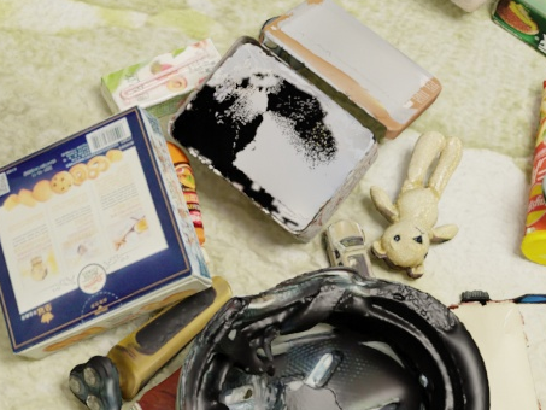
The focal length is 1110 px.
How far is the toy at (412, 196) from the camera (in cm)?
113.8
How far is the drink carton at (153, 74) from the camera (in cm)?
114.1
